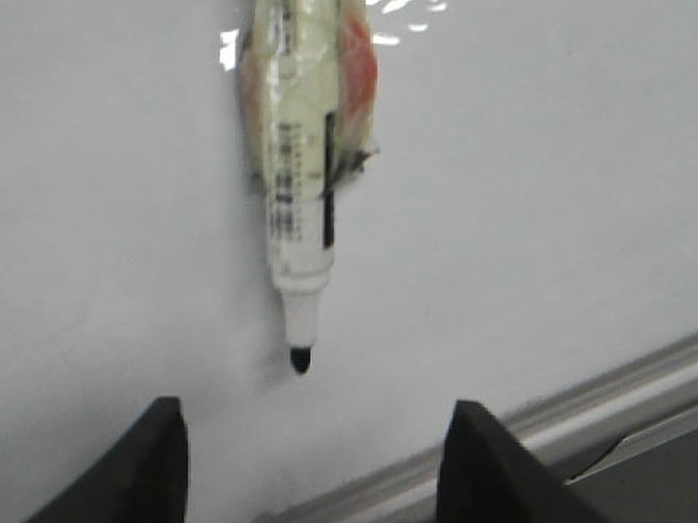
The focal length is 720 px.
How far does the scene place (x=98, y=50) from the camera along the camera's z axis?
0.487 ft

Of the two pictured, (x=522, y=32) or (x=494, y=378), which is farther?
(x=494, y=378)

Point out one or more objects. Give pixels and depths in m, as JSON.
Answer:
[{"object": "marker", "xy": [302, 144], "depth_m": 0.140}]

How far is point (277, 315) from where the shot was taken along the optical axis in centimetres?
17.9

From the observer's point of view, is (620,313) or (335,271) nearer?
(335,271)

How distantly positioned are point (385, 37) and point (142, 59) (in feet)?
0.178

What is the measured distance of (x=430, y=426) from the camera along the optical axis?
202 mm

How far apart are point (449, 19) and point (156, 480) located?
0.121 metres

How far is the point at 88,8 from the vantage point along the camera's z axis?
0.477ft

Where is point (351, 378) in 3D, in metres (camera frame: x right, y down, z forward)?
(0.001, 0.031, 0.191)

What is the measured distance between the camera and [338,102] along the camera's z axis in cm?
14.3

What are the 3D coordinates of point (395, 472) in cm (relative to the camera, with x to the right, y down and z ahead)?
(1.3, 5.9, 20.3)

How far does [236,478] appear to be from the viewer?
0.192 meters

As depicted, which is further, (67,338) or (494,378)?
(494,378)

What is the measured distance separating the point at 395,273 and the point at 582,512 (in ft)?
0.338

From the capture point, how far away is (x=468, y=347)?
0.645 ft

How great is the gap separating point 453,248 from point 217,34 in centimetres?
7.8

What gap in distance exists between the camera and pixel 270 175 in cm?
14.5
